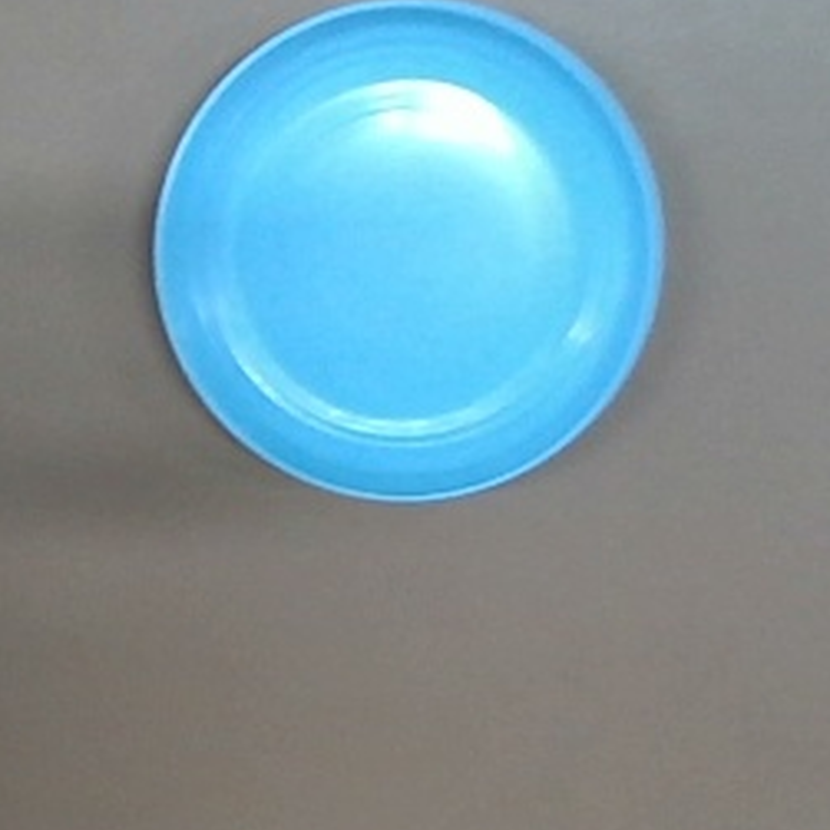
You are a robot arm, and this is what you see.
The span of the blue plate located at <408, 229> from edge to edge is 0.199 meters.
